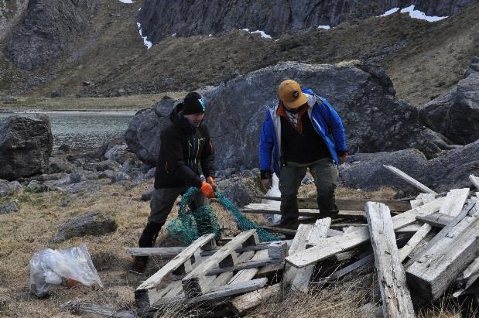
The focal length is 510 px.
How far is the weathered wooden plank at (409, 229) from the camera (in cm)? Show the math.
Edges: (395, 232), (421, 225)
Physical size ≈ 29.3 cm
Size in the image = sqrt((421 - 395)^2 + (232 - 225)^2) = 27 px
Depth = focal length * physical size / size in the image = 510 * 29.3 / 27 = 553.4 cm
